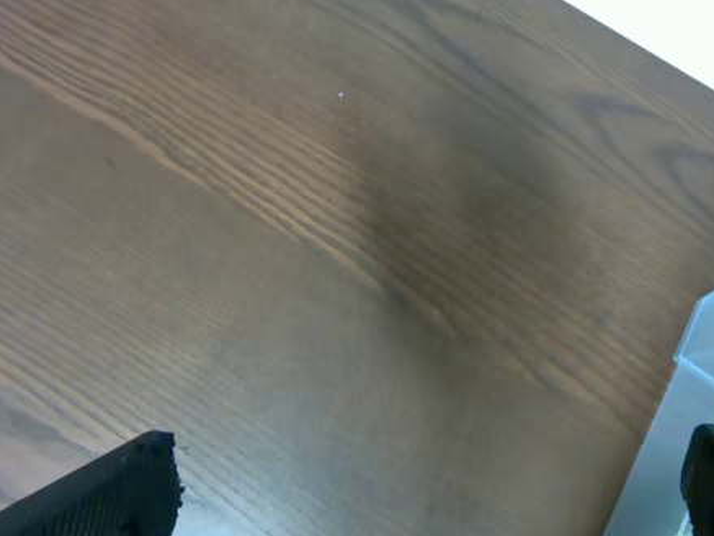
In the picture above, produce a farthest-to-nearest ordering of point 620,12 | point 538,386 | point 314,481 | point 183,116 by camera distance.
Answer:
point 620,12 > point 183,116 > point 538,386 > point 314,481

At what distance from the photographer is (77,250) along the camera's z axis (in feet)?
1.301

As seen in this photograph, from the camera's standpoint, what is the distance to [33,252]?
39.4 centimetres

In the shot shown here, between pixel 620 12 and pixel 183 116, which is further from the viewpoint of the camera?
pixel 620 12

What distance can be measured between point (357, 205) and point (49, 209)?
0.219 meters

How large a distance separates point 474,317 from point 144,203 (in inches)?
10.23

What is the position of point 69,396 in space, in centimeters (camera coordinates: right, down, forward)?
(-18.6, 8.4, 36.9)

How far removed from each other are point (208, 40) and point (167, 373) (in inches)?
10.71

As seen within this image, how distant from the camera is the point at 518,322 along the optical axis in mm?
401

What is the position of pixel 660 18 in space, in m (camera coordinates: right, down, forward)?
(0.282, -0.232, 0.460)

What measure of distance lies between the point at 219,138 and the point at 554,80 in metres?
0.299

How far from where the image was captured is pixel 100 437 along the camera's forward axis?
1.188 feet

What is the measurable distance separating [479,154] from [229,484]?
31.4 cm

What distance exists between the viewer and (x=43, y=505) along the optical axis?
71 millimetres

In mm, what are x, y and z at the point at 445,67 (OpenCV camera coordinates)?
(79, -178, 465)

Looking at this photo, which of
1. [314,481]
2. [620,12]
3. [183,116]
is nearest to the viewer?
[314,481]

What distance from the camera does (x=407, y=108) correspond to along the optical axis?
0.449 metres

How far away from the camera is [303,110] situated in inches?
17.39

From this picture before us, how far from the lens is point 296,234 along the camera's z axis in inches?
16.16

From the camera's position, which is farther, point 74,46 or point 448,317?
point 74,46

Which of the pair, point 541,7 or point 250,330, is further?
point 541,7

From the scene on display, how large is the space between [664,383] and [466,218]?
0.674 feet

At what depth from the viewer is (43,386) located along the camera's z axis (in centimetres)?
36.9
